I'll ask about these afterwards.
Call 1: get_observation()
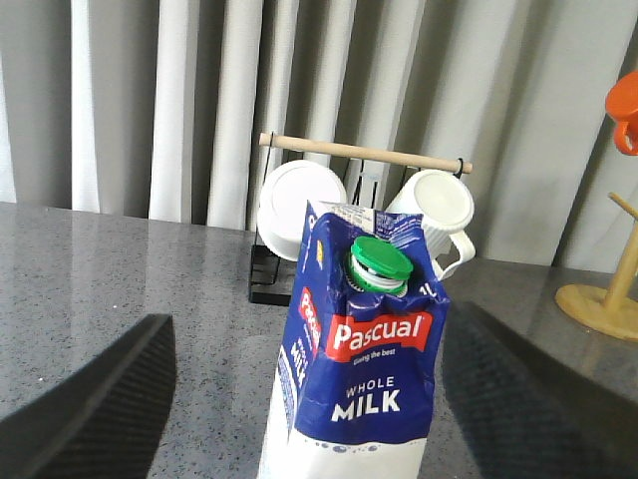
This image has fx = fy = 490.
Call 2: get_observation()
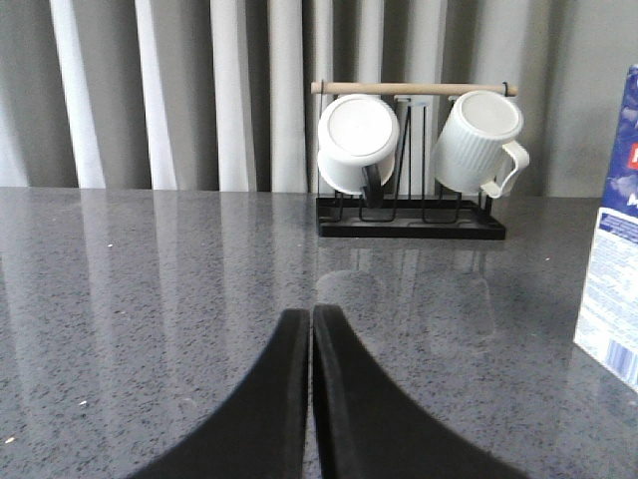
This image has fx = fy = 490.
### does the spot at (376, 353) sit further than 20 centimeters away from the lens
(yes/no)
yes

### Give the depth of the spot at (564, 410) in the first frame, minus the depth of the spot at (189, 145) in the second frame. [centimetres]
-69.4 centimeters

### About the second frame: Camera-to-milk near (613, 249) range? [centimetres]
~33.0 centimeters

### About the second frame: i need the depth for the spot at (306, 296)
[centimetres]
~43.1 centimeters

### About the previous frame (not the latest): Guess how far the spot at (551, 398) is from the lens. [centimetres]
~7.3 centimeters

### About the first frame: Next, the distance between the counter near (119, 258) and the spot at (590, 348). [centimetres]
~55.4 centimeters

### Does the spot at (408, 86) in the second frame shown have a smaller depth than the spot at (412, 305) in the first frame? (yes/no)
no

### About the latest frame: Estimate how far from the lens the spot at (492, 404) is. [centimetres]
~30.1 centimeters

